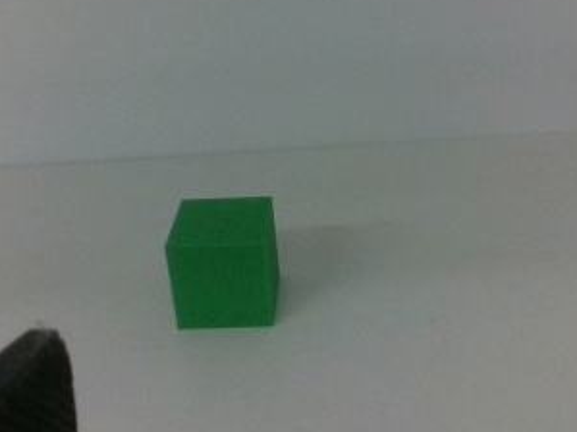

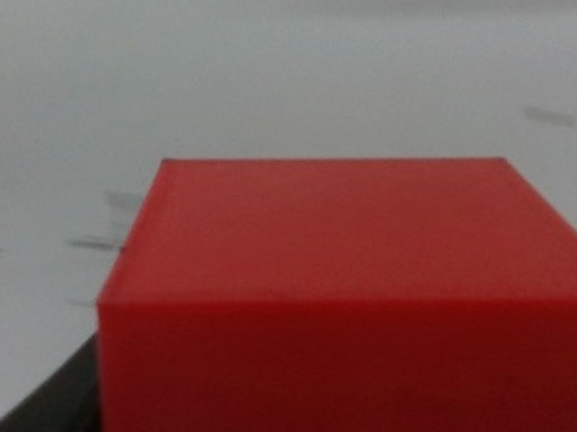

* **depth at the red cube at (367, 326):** 8cm.
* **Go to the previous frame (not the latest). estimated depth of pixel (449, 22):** 61cm.
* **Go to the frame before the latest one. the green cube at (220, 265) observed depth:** 44cm.
